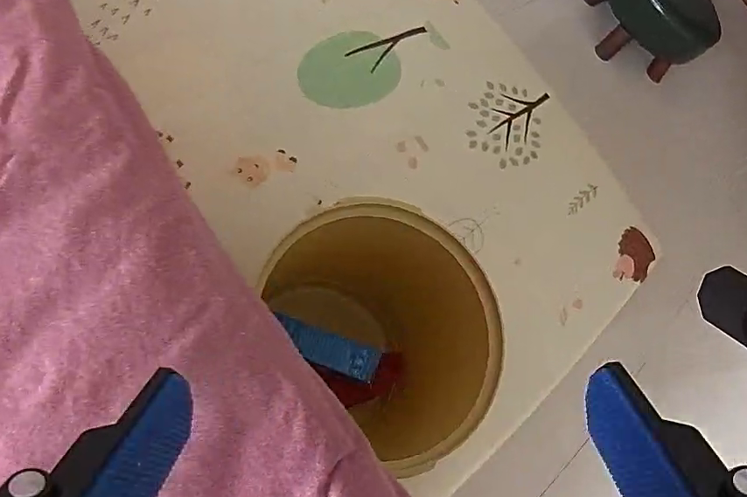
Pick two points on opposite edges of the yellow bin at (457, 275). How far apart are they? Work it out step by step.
Physical span ≈ 28.2 cm
Edge pixels: (320, 213), (476, 428)
Apparent span = √((476 − 320)² + (428 − 213)²) = 266 px
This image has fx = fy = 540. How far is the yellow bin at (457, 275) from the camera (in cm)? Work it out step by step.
Depth = focal length × physical span / apparent span = 540 × 28.2 / 266 = 57.2 cm
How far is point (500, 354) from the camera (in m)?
0.575
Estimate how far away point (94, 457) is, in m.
0.078
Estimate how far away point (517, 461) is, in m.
0.847
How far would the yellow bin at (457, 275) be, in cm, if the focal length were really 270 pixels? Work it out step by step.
Depth = focal length × physical span / apparent span = 270 × 28.2 / 266 = 28.6 cm
